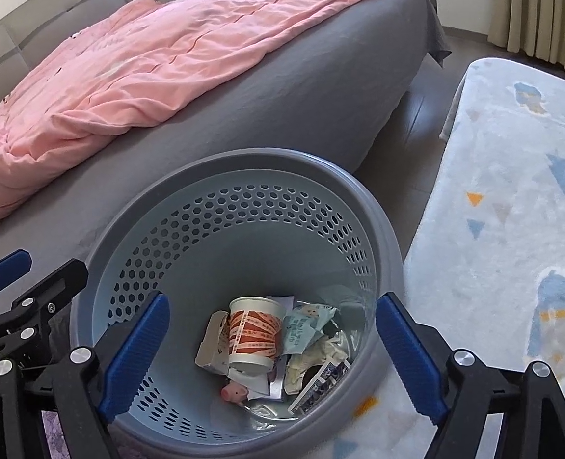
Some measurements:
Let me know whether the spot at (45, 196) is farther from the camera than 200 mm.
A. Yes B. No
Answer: A
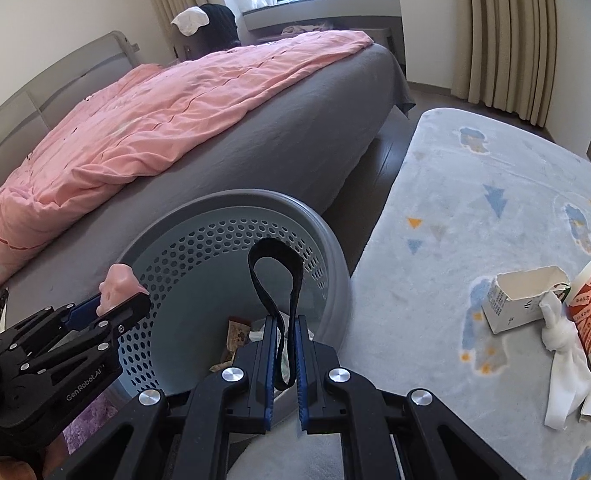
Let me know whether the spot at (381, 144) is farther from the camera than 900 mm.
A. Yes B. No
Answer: A
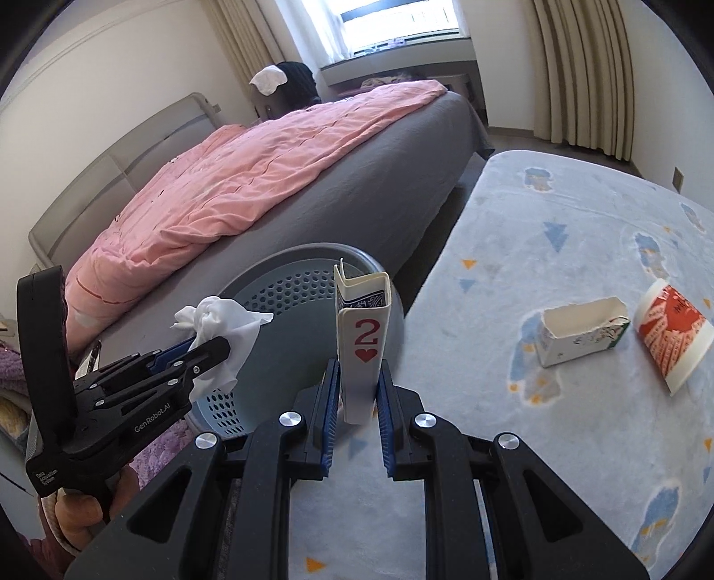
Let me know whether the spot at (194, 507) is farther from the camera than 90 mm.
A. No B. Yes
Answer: A
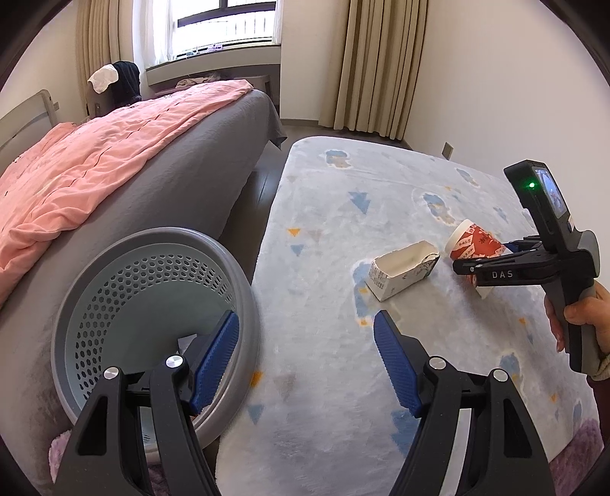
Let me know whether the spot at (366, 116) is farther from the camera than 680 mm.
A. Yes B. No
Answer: A
